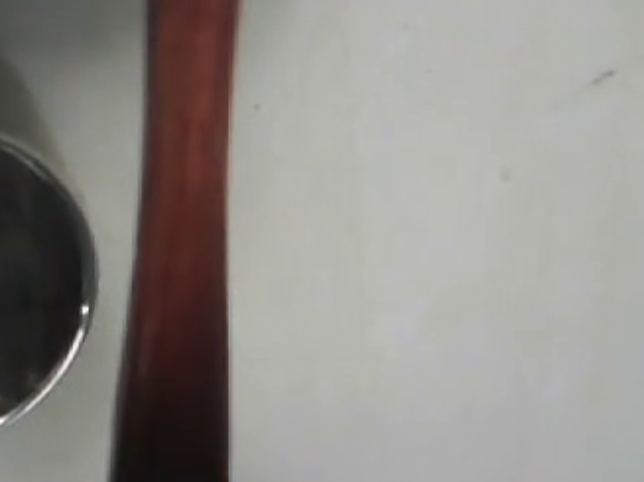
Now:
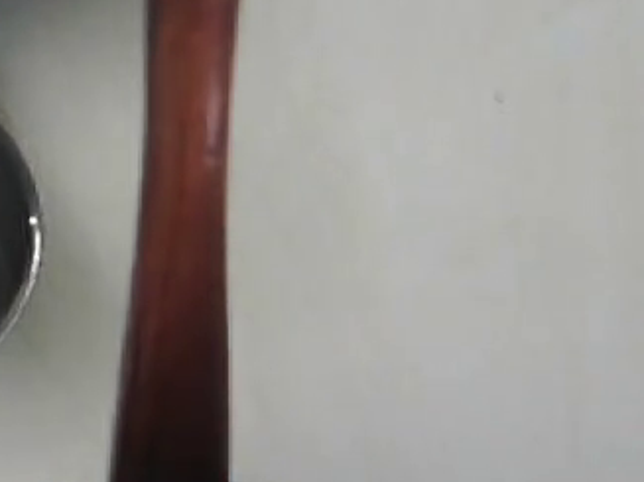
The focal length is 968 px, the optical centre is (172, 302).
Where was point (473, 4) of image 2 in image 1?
[494, 85]
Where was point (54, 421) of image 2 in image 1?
[35, 446]
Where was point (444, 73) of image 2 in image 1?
[456, 147]
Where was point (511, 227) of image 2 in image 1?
[494, 295]
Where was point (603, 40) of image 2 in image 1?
[606, 130]
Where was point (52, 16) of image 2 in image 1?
[94, 57]
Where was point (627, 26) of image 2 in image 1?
[630, 119]
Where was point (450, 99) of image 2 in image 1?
[458, 171]
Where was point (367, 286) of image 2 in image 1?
[353, 339]
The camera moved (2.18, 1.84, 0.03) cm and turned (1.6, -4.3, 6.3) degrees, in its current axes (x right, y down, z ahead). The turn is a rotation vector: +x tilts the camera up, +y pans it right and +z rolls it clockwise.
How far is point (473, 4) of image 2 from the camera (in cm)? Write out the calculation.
Match in image 1: (494, 85)
Lens distortion: small
Without the rotation = (494, 85) rotated by (-1.6, 4.3, -6.3) degrees = (549, 69)
Disparity in x = 549 - 473 = 76 px
Pixels from centre = 549 - 172 = 377 px
Depth = (focal length × move right - pixels from centre × move ahead) / disparity = (968 × 2.18 - 377 × 0.03) / 76 = (2110.24 - 11.31) / 76 = 2098.93 / 76 = 27.6 cm
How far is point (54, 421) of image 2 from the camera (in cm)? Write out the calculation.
Match in image 1: (35, 446)
Lens distortion: small
Without the rotation = (35, 446) rotated by (-1.6, 4.3, -6.3) degrees = (126, 483)
Disparity in x = 126 - 54 = 72 px
Pixels from centre = 126 - 172 = -46 px
Depth = (focal length × move right - pixels from centre × move ahead) / disparity = (968 × 2.18 - (-46) × 0.03) / 72 = (2110.24 - (-1.38)) / 72 = 2111.62 / 72 = 29.3 cm
